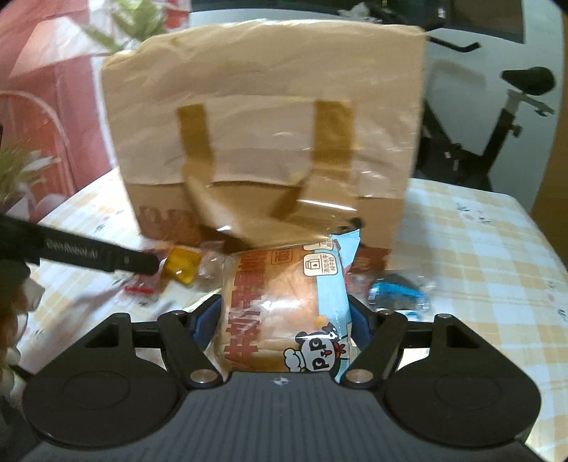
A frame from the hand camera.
(1) please estimate depth for pixel (447, 97)
Tell me briefly.
Solution: 100.7 centimetres, roughly.
(2) Which has more distance from the camera: pixel (176, 18) or pixel (189, 167)? Tell me briefly.
Solution: Pixel (176, 18) is farther.
(3) i need the depth for pixel (366, 137)
Tell me briefly.
Solution: Pixel (366, 137) sits about 16.3 centimetres away.
(4) how far behind pixel (272, 363), depth-wise, is pixel (474, 138)? Tell me briefly.
Solution: Pixel (474, 138) is farther by 85.3 centimetres.
